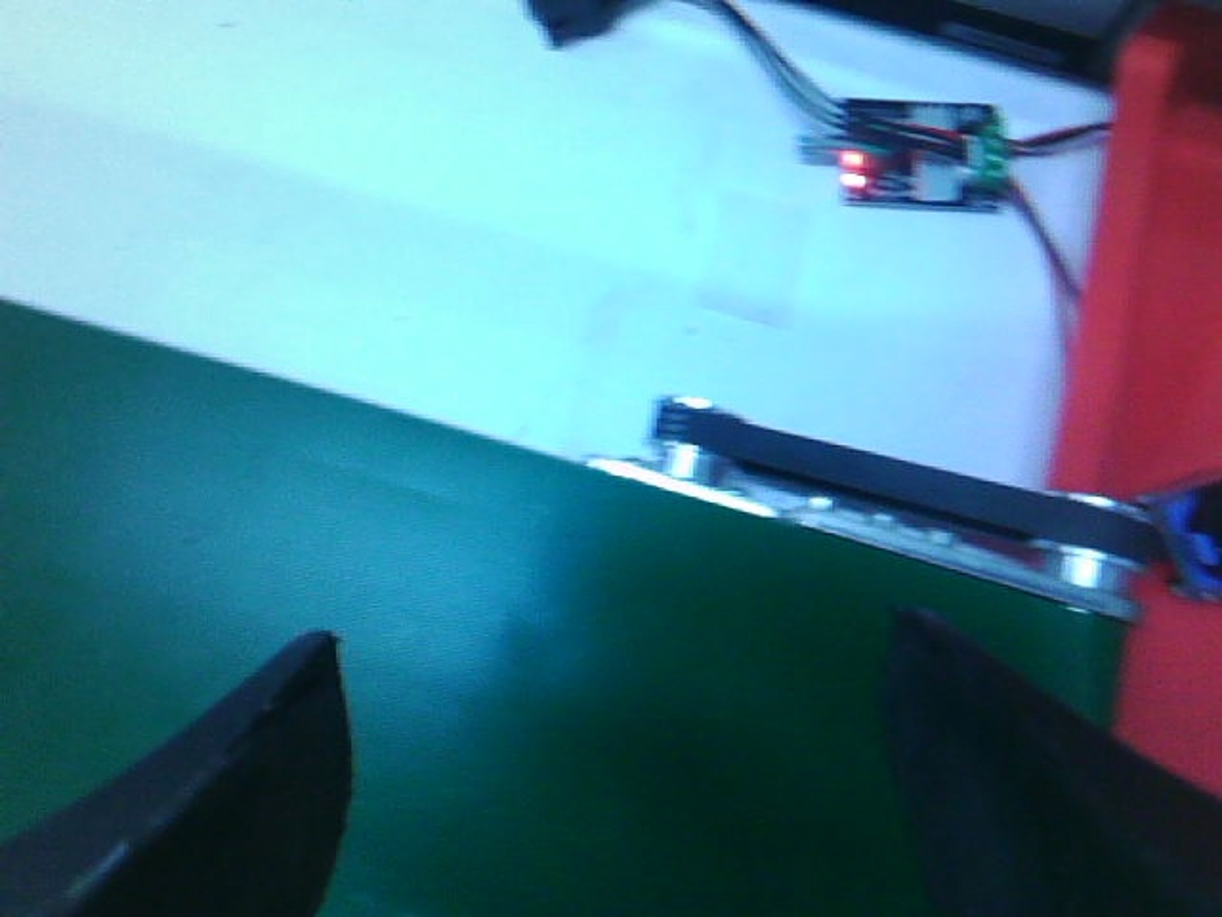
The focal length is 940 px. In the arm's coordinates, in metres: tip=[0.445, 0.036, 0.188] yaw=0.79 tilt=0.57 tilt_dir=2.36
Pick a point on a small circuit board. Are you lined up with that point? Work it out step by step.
Small circuit board: at (905, 153)
Spot straight below the gripper: (628, 670)
Offset right in the image ≈ 0.091 m
Offset up in the image ≈ 0.154 m
Image right, in the arm's axes = (cos(yaw), sin(yaw)) = (cos(0.79), sin(0.79)) = (0.704, 0.710)
Image up, in the arm's axes = (-sin(yaw), cos(yaw)) = (-0.710, 0.704)
Move = offset right × image right + offset up × image up = 0.091 × (0.704, 0.710) + 0.154 × (-0.710, 0.704) = (-0.045, 0.173) m
Target = tip + move = (0.445, 0.036) + (-0.045, 0.173) = (0.400, 0.209) m
Length of the move = √((-0.045)² + 0.173²) = 0.179 m
Lined up (within 0.02 m)? 0.179 ≥ 0.02, so no
